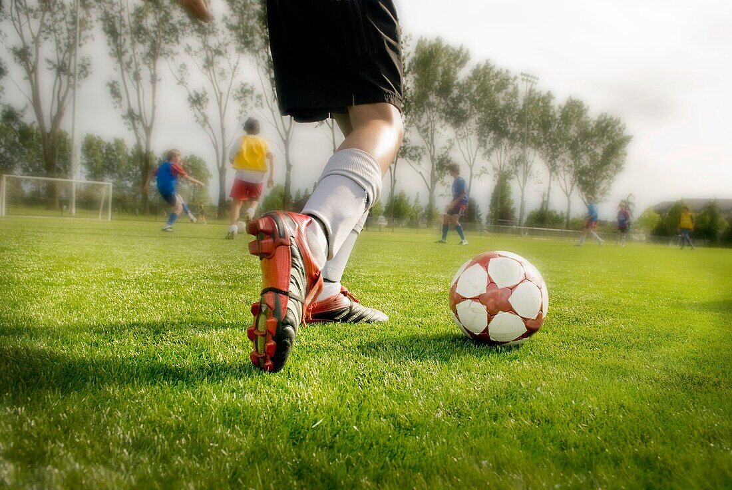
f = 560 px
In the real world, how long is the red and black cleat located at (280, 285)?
approx. 25.8 cm
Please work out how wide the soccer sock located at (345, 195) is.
approx. 10.5 cm
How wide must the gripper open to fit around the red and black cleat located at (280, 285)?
approx. 9.5 cm
